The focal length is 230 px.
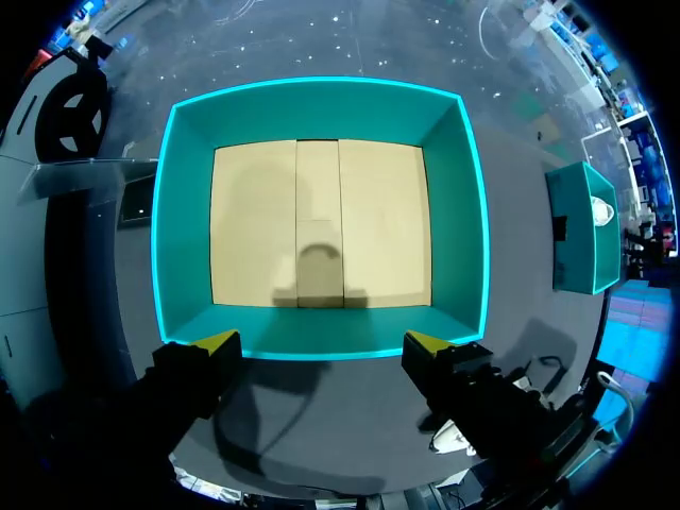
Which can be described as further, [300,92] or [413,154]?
[413,154]

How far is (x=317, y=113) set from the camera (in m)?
0.258

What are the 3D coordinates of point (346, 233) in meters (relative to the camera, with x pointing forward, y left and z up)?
(0.328, -0.021, 0.031)

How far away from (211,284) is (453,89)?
23.89 inches

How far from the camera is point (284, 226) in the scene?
1.068 feet

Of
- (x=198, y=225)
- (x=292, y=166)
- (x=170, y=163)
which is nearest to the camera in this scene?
(x=170, y=163)

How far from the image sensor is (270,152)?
32.1 cm

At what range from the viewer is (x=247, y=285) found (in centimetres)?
32.5

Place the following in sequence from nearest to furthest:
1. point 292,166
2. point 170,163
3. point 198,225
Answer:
point 170,163, point 198,225, point 292,166

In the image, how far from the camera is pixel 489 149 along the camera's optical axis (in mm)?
340

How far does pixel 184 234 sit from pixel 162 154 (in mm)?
110

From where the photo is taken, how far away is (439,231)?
1.007ft

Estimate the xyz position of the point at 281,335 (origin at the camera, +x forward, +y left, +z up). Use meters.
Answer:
(0.234, 0.057, -0.090)

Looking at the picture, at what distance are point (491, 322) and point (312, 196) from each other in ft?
1.342

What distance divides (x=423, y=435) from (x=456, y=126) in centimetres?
57.9

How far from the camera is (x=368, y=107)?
0.801ft

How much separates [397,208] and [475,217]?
13.4cm

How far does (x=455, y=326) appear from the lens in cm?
23.4

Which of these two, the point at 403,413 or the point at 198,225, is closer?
the point at 198,225

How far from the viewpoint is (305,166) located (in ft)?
1.063

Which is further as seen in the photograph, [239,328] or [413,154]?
[413,154]

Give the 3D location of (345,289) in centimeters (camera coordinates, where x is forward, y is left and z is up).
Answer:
(32.9, -2.0, -5.2)

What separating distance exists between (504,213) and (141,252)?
71.7cm
